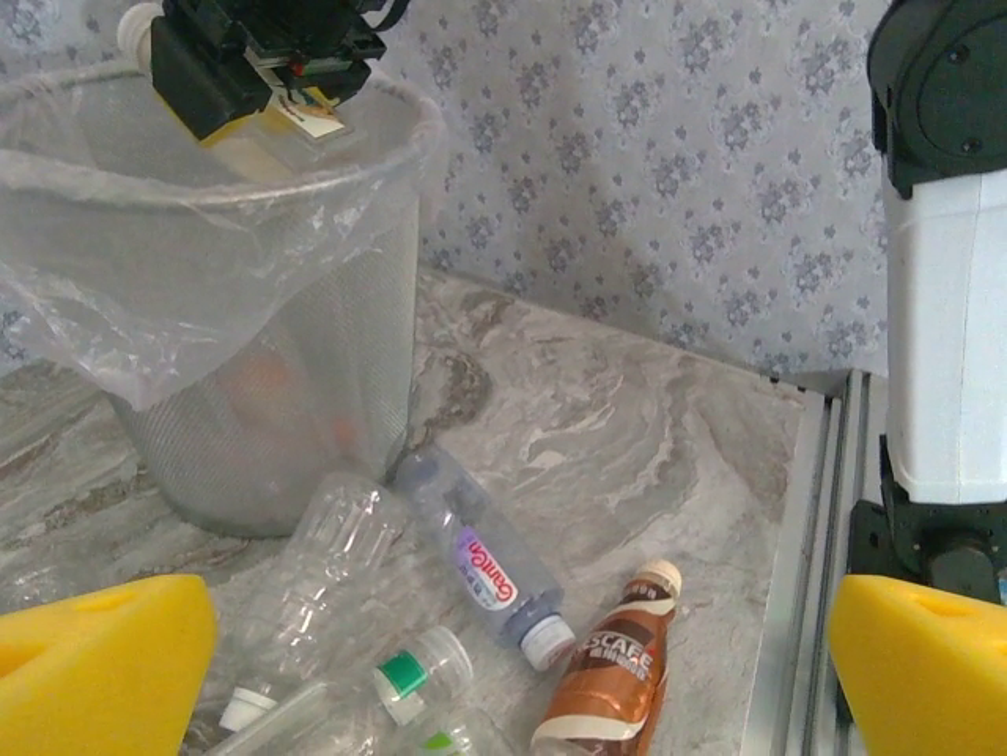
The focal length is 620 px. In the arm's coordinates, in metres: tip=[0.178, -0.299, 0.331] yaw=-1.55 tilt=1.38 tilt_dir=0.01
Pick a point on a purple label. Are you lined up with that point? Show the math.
Purple label: at (472, 552)
Where the gripper would land if lowered straight down: below the picture
Gap right in the picture ≈ -0.015 m
Gap up in the picture ≈ 0.203 m
Picture right, in the arm's axes = (cos(yaw), sin(yaw)) = (cos(-1.55), sin(-1.55)) = (0.021, -1.000)
Picture up, in the arm's axes = (-sin(yaw), cos(yaw)) = (1.000, 0.021)
Move = gap right · picture right + gap up · picture up = -0.015 · (0.021, -1.000) + 0.203 · (1.000, 0.021) = (0.203, 0.019) m
Target = tip + move = (0.178, -0.299) + (0.203, 0.019) = (0.381, -0.280) m
Distance to move = √(0.203² + 0.019²) = 0.204 m
Lined up (within 0.02 m)? 0.204 ≥ 0.02, so no
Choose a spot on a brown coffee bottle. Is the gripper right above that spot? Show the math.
Brown coffee bottle: at (606, 678)
Where the gripper would land if lowered straight down: below the picture
Gap right in the picture ≈ 0.065 m
Gap up in the picture ≈ 0.123 m
Picture right, in the arm's axes = (cos(yaw), sin(yaw)) = (cos(-1.55), sin(-1.55)) = (0.021, -1.000)
Picture up, in the arm's axes = (-sin(yaw), cos(yaw)) = (1.000, 0.021)
Move = gap right · picture right + gap up · picture up = 0.065 · (0.021, -1.000) + 0.123 · (1.000, 0.021) = (0.124, -0.062) m
Target = tip + move = (0.178, -0.299) + (0.124, -0.062) = (0.302, -0.361) m
Distance to move = √(0.124² + (-0.062)²) = 0.139 m
Lined up (within 0.02 m)? 0.139 ≥ 0.02, so no
